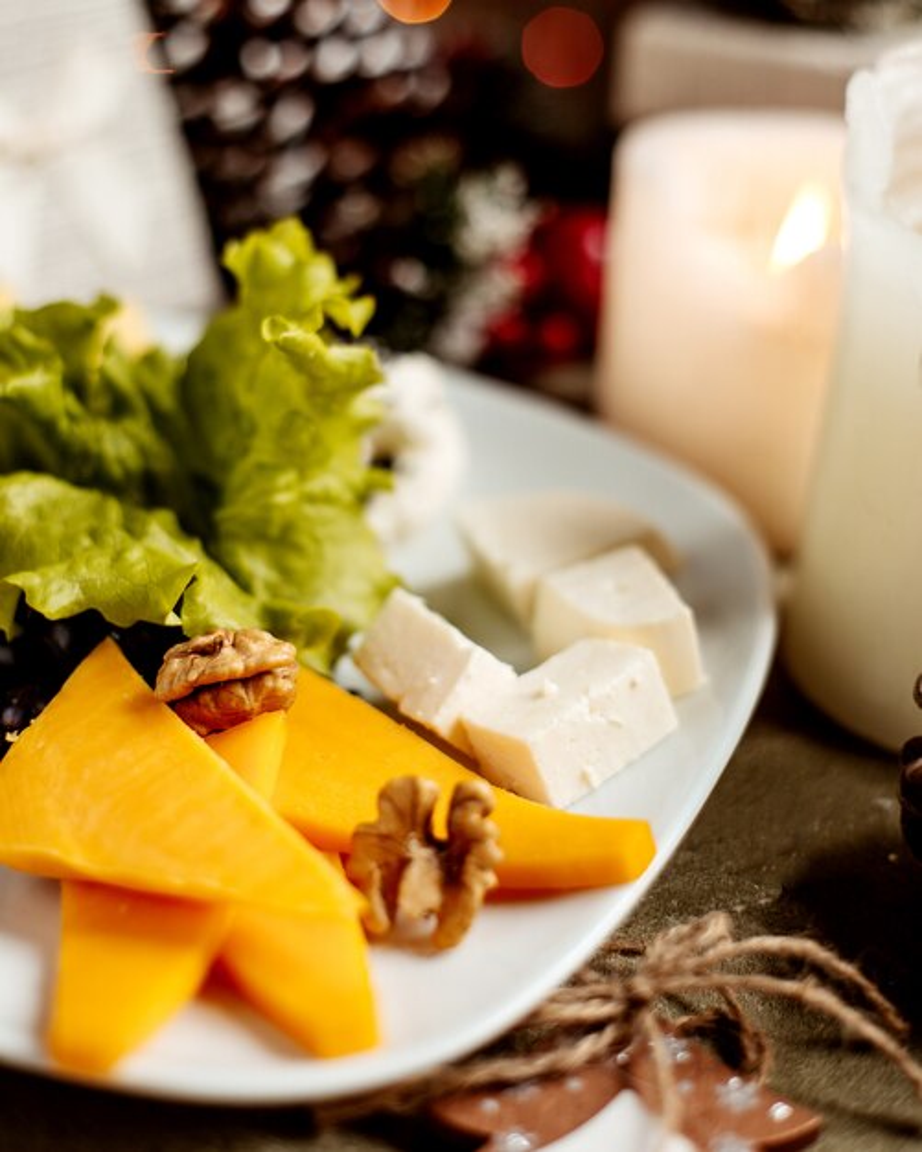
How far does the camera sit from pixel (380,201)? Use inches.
24.4 inches.
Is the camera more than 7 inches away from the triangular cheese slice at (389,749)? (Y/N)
Y
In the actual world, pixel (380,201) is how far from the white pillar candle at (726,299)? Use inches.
Looks like 6.5 inches.
